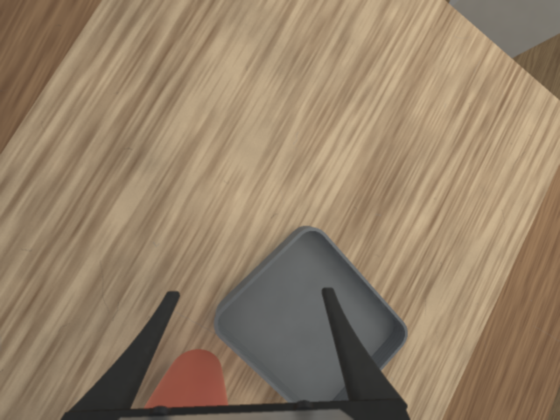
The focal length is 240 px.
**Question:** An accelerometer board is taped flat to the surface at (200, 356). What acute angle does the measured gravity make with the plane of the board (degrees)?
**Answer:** 9

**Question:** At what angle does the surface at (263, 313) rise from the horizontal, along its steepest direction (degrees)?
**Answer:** 0

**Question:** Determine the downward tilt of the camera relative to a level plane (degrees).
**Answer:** 79

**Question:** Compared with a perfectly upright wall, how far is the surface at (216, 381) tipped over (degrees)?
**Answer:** 8

